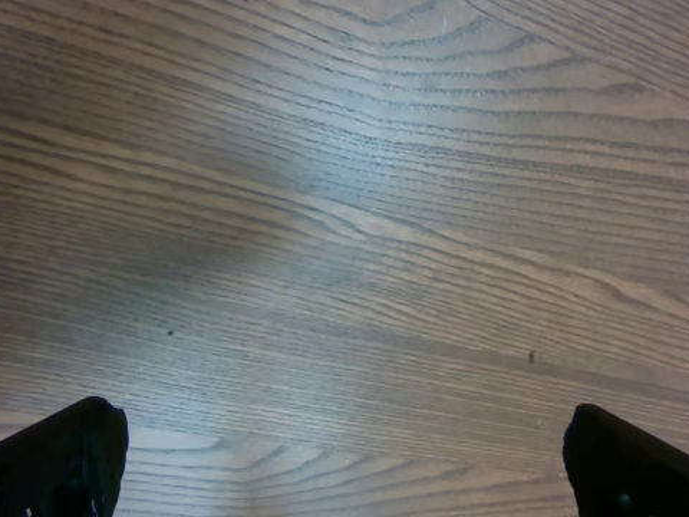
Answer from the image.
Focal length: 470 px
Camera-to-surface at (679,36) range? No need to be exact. The surface at (679,36) is at a depth of 29 centimeters.
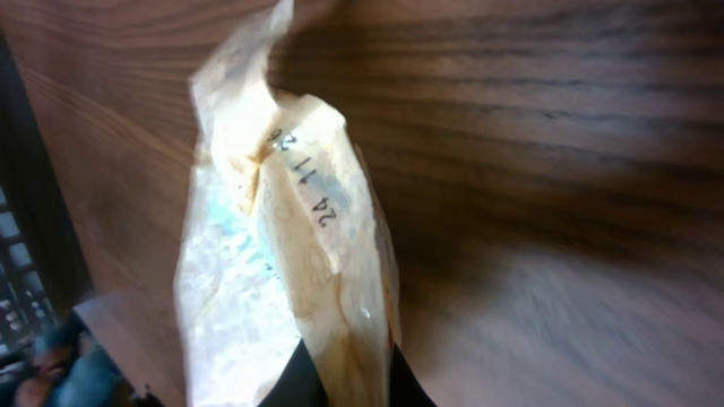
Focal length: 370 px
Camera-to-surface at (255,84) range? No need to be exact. The surface at (255,84) is at a depth of 12 centimeters.
